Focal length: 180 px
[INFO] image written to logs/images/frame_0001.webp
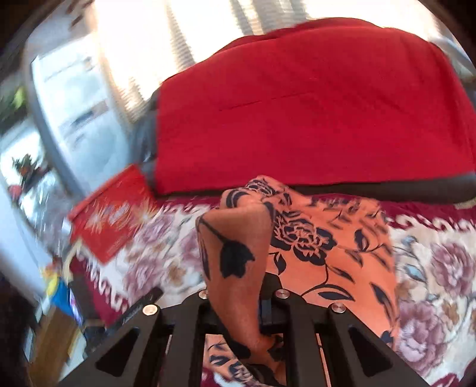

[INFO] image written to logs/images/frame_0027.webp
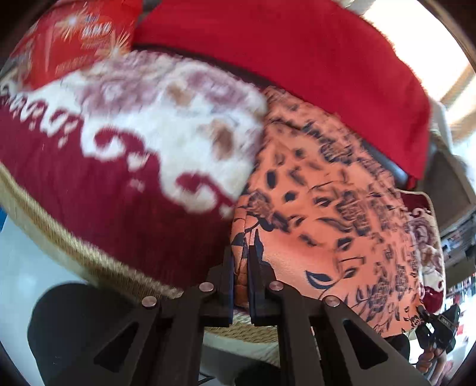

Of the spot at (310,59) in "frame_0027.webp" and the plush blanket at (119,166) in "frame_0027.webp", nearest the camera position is the plush blanket at (119,166) in "frame_0027.webp".
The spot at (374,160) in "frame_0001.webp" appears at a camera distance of 316 millimetres.
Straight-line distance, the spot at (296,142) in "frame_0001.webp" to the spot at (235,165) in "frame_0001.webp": 173 millimetres.
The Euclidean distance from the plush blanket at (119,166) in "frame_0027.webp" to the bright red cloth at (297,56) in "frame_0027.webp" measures 521 millimetres.
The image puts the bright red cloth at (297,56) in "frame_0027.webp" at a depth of 373 millimetres.
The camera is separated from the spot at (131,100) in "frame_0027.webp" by 174 millimetres.
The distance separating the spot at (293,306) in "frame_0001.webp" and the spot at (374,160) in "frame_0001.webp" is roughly 397 millimetres.
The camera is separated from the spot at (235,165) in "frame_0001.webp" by 483 millimetres.
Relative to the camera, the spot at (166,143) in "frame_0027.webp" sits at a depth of 169 millimetres.
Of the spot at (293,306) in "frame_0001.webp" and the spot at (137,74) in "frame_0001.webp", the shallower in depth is the spot at (293,306) in "frame_0001.webp".
